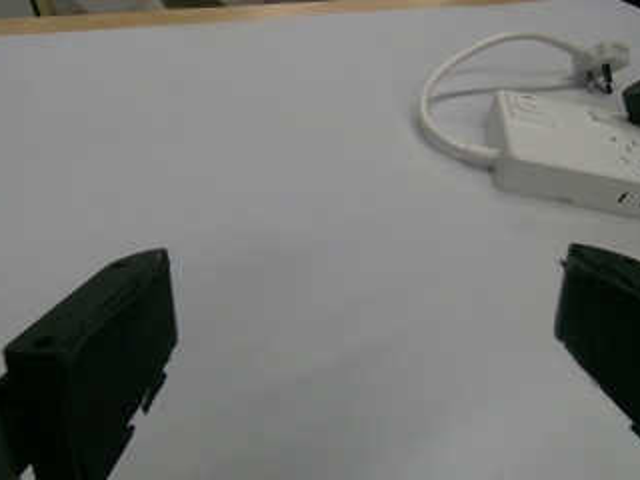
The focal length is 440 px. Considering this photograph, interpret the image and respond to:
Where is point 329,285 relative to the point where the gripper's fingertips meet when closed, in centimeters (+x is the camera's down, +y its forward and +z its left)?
(1.3, 8.6, 0.6)

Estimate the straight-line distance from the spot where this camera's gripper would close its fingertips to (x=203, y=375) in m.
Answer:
0.086

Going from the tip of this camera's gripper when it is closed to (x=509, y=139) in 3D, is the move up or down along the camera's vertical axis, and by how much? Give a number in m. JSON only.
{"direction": "up", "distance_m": 0.068}

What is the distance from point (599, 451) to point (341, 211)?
152 millimetres

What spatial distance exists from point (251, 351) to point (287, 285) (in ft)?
0.119

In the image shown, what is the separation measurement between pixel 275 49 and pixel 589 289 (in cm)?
34.7

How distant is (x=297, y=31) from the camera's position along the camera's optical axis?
40.2 centimetres

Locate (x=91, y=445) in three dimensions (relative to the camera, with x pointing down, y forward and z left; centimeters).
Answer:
(3.0, 6.2, 3.3)

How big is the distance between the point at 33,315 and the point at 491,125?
0.285 metres

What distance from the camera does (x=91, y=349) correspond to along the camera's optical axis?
6.2 centimetres

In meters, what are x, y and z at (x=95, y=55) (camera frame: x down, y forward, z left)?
(-0.141, 0.329, 0.171)

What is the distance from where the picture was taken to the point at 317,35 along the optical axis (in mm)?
399

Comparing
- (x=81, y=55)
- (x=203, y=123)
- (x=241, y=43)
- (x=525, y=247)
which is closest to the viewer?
(x=525, y=247)

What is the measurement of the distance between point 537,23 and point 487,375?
47.6cm

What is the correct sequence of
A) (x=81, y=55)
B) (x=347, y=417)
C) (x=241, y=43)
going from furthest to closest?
(x=241, y=43)
(x=81, y=55)
(x=347, y=417)

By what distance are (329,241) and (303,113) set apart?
12.2 cm

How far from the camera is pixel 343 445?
0.497ft

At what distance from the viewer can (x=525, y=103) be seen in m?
0.290

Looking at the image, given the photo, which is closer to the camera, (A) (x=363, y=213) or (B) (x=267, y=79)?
(A) (x=363, y=213)

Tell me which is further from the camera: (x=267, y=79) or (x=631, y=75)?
(x=631, y=75)

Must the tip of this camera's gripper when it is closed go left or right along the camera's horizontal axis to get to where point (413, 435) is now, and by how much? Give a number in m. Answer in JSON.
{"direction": "right", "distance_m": 0.024}

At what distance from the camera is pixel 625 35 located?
497mm

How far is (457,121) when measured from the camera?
31.6 centimetres

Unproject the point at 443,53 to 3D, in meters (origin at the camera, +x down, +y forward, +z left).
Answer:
(-0.173, 0.401, -0.114)

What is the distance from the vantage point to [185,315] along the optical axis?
181mm

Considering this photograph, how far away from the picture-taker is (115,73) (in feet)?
1.028

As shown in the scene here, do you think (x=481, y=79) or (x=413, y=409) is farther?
(x=481, y=79)
